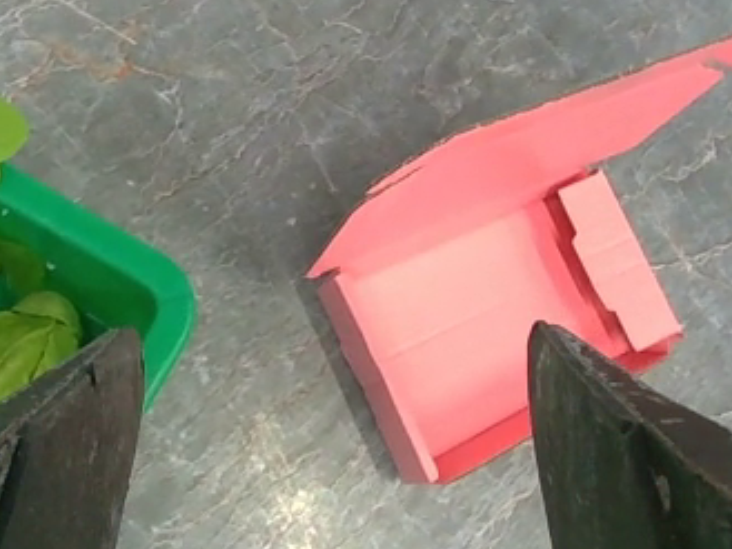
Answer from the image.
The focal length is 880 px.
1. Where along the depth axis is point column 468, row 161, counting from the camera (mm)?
Looks like 265 mm.
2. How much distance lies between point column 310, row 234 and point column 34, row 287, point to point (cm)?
10.8 cm or so.
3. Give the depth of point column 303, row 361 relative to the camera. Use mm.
It's roughly 331 mm from the lens.
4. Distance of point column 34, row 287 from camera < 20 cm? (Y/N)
N
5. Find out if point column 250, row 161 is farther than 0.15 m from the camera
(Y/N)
Y
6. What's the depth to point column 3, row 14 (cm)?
It's about 31.6 cm away.
